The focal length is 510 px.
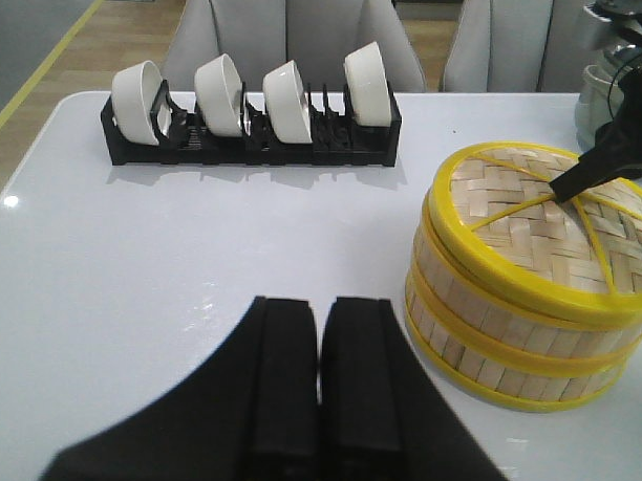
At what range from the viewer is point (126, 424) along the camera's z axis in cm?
7.1

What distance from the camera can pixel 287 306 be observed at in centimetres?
10.9

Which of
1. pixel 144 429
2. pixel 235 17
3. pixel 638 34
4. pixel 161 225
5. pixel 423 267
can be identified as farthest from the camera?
pixel 235 17

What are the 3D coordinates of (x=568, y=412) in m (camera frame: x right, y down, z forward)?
(0.220, 0.153, 0.469)

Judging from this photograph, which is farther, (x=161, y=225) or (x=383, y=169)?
(x=383, y=169)

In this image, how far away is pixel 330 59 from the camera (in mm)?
990

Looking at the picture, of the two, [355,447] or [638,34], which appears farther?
[638,34]

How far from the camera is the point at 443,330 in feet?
1.53

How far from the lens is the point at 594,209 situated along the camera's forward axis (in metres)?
0.44

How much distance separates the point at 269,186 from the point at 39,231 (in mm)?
284

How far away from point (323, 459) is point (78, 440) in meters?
0.43

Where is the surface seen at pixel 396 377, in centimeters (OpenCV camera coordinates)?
(1.3, 2.3, 8.9)

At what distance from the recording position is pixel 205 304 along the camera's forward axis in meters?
0.54

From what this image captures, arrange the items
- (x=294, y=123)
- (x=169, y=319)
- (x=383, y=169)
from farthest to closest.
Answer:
(x=383, y=169) > (x=294, y=123) > (x=169, y=319)

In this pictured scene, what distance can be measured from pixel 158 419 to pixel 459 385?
452 mm

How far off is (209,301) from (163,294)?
51mm

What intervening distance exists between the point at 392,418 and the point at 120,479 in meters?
0.04

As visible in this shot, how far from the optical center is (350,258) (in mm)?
604

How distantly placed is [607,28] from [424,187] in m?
0.37

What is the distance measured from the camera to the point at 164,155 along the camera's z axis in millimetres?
715

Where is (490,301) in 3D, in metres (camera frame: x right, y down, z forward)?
(0.133, 0.048, 0.409)

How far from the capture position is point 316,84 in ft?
3.34
